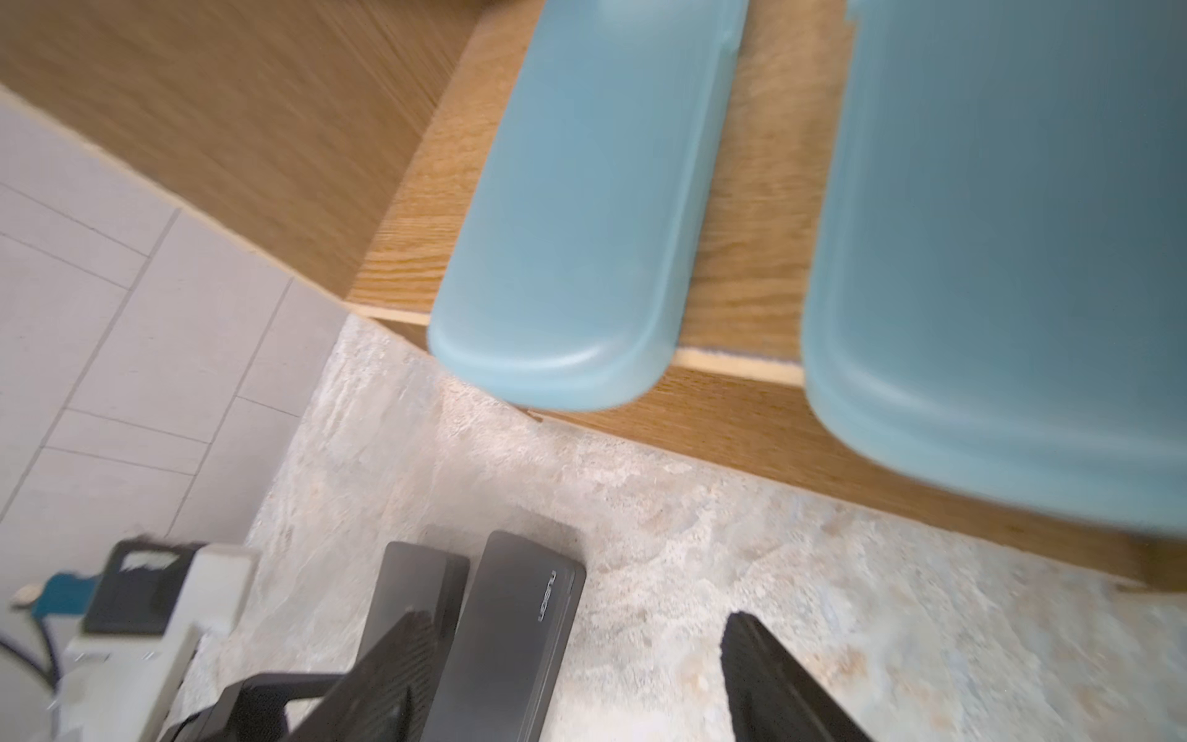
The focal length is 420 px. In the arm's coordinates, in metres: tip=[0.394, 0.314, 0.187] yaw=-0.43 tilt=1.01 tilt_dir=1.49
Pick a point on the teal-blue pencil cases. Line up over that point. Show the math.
Teal-blue pencil cases: pixel (579, 211)
Spot straight below the gripper: (740, 614)
Error right in the image ≈ 0.008 m, ignoring height (the point only appears left of the landing spot because of the viewpoint)
Error up in the image ≈ 0.093 m
Image right, in the arm's axes = (cos(yaw), sin(yaw)) = (cos(-0.43), sin(-0.43)) = (0.909, -0.417)
Image up, in the arm's axes = (-sin(yaw), cos(yaw)) = (0.417, 0.909)
Move = error right · image right + error up · image up = 0.008 · (0.909, -0.417) + 0.093 · (0.417, 0.909) = (0.046, 0.081) m
New position = tip + move = (0.394, 0.314) + (0.046, 0.081) = (0.440, 0.395) m
Distance to move = √(0.046² + 0.081²) = 0.093 m
Lined up before moving (within 0.02 m)? 0.093 ≥ 0.02, so no
